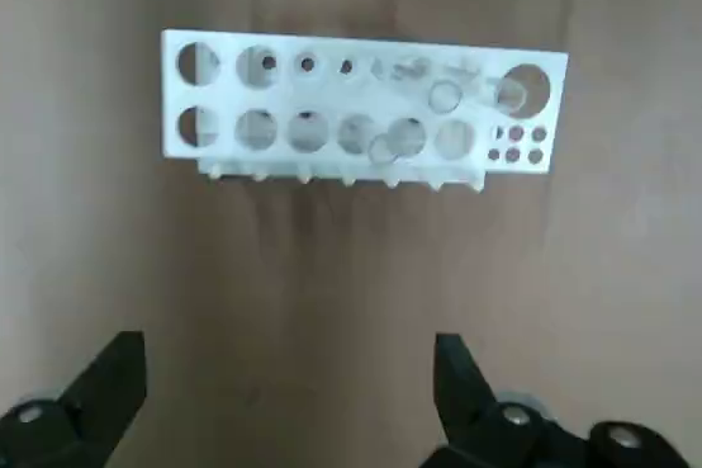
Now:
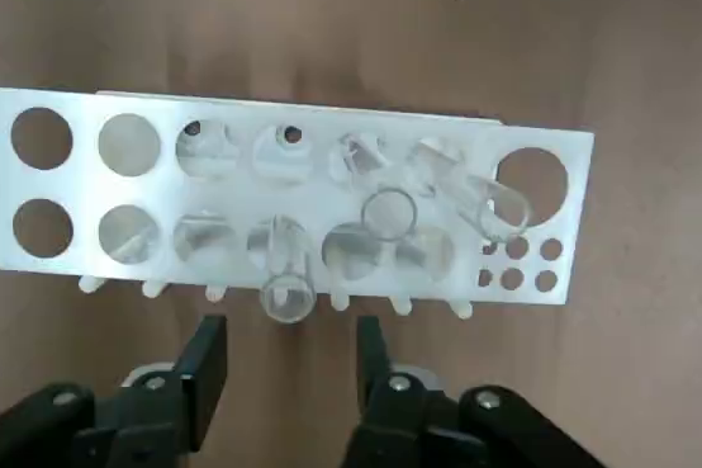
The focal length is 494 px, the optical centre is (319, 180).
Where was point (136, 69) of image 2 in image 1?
[224, 17]
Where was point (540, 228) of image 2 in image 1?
[532, 120]
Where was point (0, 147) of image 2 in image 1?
[170, 71]
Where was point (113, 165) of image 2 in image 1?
[245, 83]
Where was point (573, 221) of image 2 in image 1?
[553, 115]
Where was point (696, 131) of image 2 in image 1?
[649, 56]
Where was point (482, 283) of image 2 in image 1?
[493, 158]
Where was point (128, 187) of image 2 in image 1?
[257, 97]
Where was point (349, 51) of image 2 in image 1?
[387, 0]
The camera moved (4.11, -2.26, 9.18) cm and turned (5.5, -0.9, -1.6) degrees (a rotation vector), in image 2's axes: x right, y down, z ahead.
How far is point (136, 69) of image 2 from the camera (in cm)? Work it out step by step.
Same point in image 1: (224, 17)
Lens distortion: small
Without the rotation = (224, 17) rotated by (-5.5, 0.9, 1.6) degrees = (238, 66)
Parallax in x = 238 - 136 = 102 px
Pixels from centre = 238 - 319 = -81 px
Depth = (focal length * move right - pixels from centre * move ahead) / parallax = (494 * 4.11 - (-81) * 9.18) / 102 = (2030.34 - (-743.58)) / 102 = 2773.92 / 102 = 27.2 cm
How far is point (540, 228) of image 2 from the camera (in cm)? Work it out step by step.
Same point in image 1: (532, 120)
Lens distortion: small
Without the rotation = (532, 120) rotated by (-5.5, 0.9, 1.6) degrees = (541, 174)
Parallax in y = 174 - 228 = -54 px
Pixels from centre = 174 - 180 = -6 px
Depth = (focal length * move down - pixels from centre * move ahead) / parallax = (494 * (-2.26) - (-6) * 9.18) / (-54) = (-1116.44 - (-55.08)) / (-54) = -1061.36 / (-54) = 19.7 cm
